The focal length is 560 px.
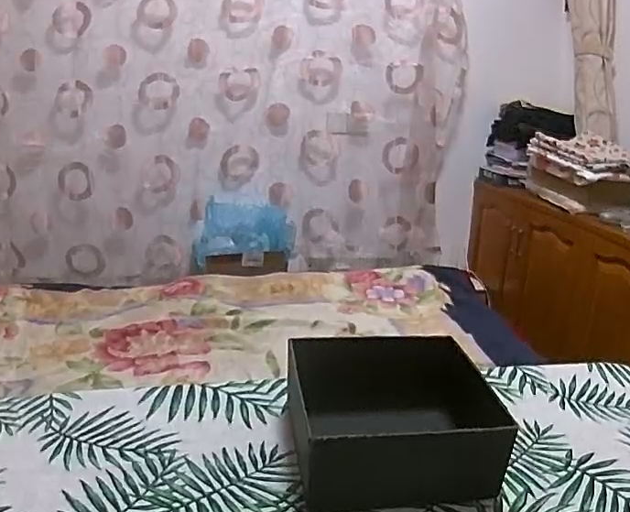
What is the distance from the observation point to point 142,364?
3.567 feet

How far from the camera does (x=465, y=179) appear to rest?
7.825 ft

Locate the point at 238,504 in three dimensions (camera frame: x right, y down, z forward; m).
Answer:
(-0.046, 0.147, 0.312)

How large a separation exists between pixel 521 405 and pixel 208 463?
0.262 meters

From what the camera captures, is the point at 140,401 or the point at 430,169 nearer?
the point at 140,401

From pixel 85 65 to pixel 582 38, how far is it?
1.889m

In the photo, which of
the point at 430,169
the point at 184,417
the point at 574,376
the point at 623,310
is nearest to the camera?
the point at 184,417

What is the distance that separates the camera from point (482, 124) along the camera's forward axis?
91.59 inches

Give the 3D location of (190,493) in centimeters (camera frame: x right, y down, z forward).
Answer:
(-7.8, 14.5, 32.0)

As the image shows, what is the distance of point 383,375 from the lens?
419 millimetres

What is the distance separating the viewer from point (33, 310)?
4.315 feet

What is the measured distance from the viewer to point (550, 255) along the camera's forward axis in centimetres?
187.3

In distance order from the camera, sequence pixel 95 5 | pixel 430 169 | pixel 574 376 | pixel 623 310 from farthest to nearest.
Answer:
pixel 430 169 > pixel 95 5 > pixel 623 310 > pixel 574 376

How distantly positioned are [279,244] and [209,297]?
741 millimetres

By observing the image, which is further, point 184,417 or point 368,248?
point 368,248

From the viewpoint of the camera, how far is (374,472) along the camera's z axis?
0.986 feet

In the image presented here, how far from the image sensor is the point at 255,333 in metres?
1.258

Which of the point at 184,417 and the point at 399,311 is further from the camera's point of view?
the point at 399,311

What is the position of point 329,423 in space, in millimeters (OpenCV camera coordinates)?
(11, 121, 397)

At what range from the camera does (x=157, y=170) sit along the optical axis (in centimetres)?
209.5

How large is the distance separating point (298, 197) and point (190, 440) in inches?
75.09

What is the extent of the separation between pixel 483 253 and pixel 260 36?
1261mm

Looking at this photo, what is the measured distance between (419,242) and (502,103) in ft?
2.377
